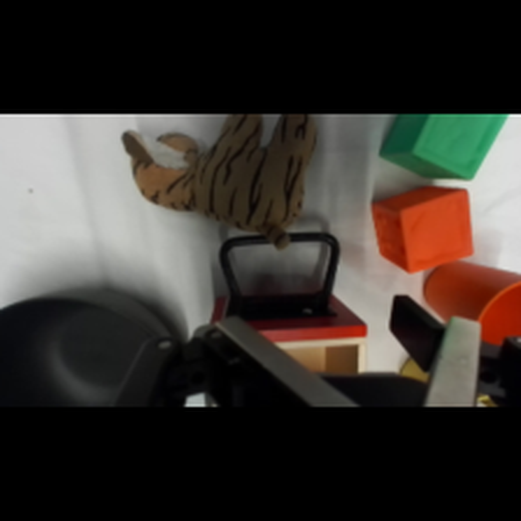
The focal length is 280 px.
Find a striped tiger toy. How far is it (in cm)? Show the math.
Position in the image: (226, 175)
Opposite edges: (136, 181), (303, 181)
Apparent size = 303 − 136 = 167 px
Real size ≈ 12.4 cm
Depth = focal length × real size / apparent size = 280 × 12.4 / 167 = 20.8 cm
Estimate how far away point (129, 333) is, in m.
0.29
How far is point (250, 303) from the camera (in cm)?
24.5
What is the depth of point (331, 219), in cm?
27.4
